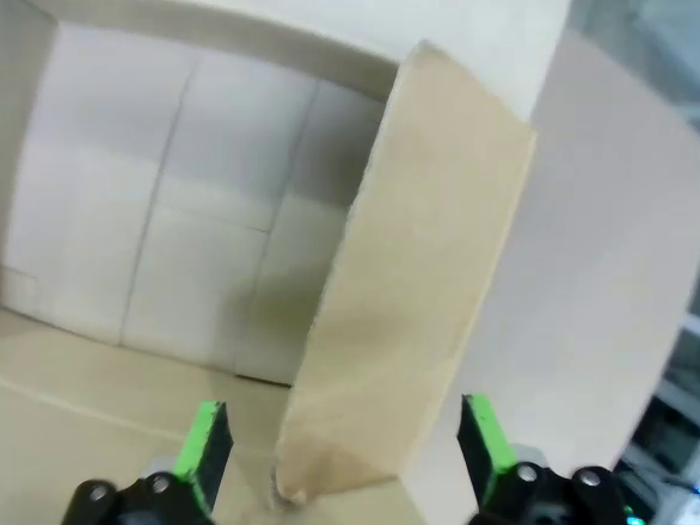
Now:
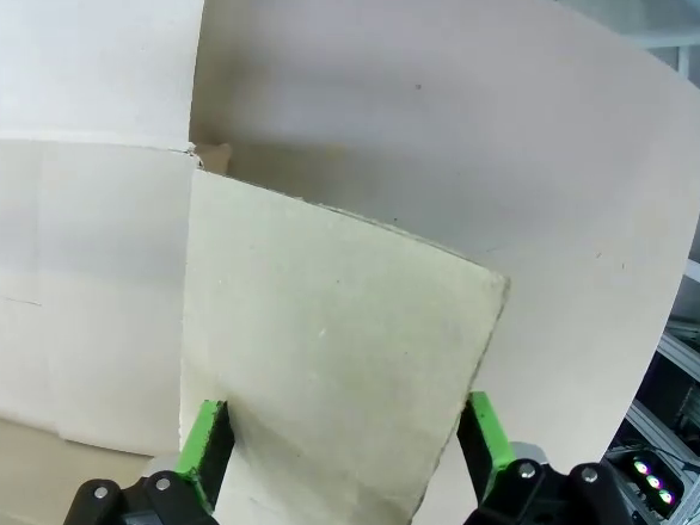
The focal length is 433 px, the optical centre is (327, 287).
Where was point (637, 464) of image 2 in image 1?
hidden
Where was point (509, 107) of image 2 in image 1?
[615, 145]
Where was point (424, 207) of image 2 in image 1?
[566, 201]
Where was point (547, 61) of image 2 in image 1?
[637, 119]
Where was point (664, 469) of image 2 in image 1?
[633, 498]
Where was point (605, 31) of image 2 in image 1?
[667, 105]
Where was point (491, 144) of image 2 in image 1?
[604, 168]
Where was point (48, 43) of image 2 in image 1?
[471, 16]
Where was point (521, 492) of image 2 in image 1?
on the gripper
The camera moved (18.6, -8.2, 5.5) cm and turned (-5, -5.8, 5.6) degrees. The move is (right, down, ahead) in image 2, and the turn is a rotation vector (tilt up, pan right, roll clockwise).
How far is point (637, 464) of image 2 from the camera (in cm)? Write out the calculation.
Match in image 1: hidden, so can't triangulate
Estimated depth ≈ 142.4 cm
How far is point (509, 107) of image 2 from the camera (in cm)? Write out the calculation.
Match in image 1: (615, 145)
Lens distortion: too large to triangulate
Estimated depth ≈ 25.1 cm
